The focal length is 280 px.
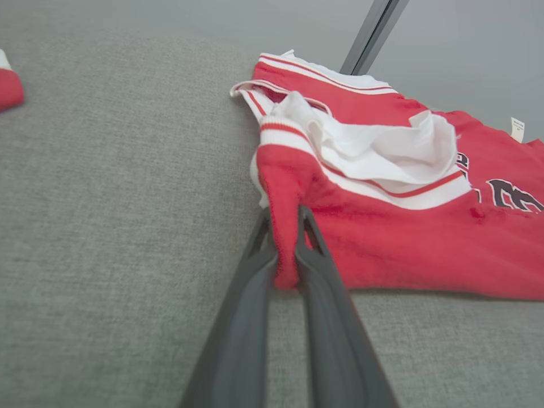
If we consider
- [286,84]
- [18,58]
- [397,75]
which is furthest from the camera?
[397,75]

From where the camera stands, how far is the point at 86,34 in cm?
21.9

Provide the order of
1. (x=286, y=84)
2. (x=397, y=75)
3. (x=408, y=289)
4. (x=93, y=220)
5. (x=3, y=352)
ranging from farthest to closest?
(x=397, y=75) > (x=286, y=84) > (x=408, y=289) > (x=93, y=220) > (x=3, y=352)

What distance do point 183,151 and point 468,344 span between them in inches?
7.27

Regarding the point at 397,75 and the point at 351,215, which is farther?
the point at 397,75

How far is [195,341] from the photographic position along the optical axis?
107 millimetres

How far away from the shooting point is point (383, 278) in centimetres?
13.4

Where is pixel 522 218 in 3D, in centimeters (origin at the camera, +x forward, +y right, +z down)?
(19.1, 18.8, 1.1)

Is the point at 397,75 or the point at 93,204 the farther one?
the point at 397,75

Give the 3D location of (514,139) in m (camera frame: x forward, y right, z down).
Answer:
(0.334, 0.321, -0.085)

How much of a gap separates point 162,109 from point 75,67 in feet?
0.223

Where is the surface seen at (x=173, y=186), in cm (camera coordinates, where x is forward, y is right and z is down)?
(14.5, -5.0, -0.9)

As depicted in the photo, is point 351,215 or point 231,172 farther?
point 231,172

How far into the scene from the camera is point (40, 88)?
0.539 ft

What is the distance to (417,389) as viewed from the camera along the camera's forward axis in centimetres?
11.7

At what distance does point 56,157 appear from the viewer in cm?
13.8

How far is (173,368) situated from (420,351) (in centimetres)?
10.8

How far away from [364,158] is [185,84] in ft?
0.473

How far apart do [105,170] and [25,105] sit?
2.58 inches

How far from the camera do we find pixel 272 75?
0.247m

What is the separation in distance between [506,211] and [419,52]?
525 mm

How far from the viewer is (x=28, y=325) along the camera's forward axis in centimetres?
9.8

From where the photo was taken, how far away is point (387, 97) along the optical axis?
27.8cm
